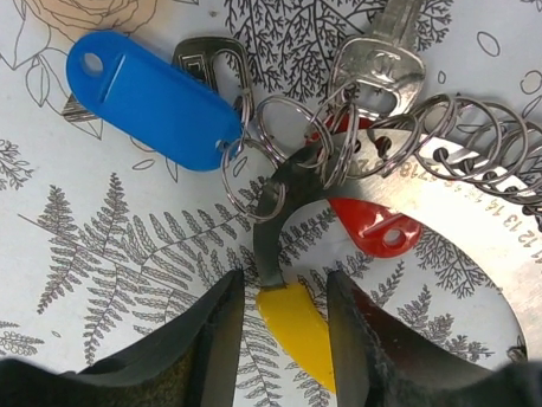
If the arm is centered on the small red tag at pixel column 376, row 226 and needs to be centered on the blue tag at pixel column 154, row 98, does it move right or left in the camera view? Answer: Left
After mirroring the image left-to-right, is the silver key at pixel column 385, row 39 on the right or left side? Answer: Left
If the robot visits the silver key at pixel column 385, row 39 first and then the blue tag at pixel column 154, row 98, which way does it travel between them, right or left? Answer: Left
